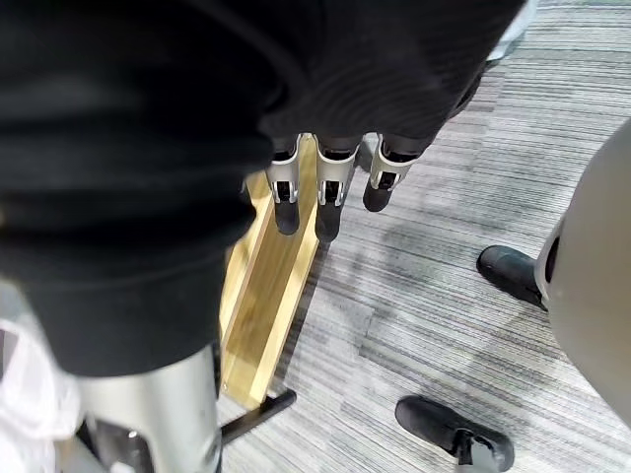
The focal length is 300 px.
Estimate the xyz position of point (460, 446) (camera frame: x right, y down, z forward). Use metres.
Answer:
(0.241, 0.313, 0.462)

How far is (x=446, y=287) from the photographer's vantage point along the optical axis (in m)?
0.533

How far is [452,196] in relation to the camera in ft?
1.792

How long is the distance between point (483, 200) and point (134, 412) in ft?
1.941

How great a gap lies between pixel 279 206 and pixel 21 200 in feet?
0.382

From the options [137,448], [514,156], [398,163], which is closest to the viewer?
[137,448]

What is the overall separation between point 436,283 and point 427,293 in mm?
24

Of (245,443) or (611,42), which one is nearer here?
(611,42)

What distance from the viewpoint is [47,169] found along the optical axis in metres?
0.038

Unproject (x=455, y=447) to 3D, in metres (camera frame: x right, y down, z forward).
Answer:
(0.238, 0.321, 0.472)

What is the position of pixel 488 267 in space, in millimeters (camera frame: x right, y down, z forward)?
(301, 33, 493)

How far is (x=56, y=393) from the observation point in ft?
0.767

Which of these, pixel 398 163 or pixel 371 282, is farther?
pixel 371 282

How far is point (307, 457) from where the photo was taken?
610mm

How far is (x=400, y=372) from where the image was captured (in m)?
0.549

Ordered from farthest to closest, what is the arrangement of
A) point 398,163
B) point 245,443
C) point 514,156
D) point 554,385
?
1. point 245,443
2. point 514,156
3. point 554,385
4. point 398,163

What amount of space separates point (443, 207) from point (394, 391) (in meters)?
0.354

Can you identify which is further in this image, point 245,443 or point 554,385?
point 245,443

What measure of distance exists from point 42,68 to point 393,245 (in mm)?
585

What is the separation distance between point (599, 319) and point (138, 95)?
0.630 ft

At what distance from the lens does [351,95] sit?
61 millimetres

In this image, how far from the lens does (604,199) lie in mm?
134

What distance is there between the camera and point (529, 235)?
0.488 metres
